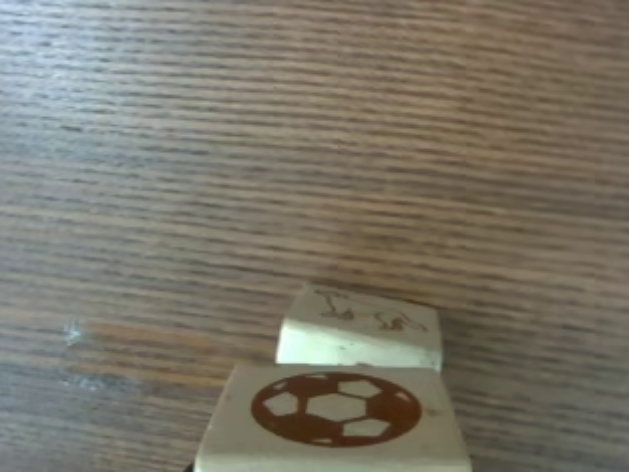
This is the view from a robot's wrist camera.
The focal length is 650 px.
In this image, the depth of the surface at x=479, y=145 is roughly 13.9 cm.
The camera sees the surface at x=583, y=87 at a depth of 13.4 cm.
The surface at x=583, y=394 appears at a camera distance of 14.7 cm.
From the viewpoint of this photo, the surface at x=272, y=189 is 14.7 cm away.
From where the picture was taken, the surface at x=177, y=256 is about 15.4 cm away.
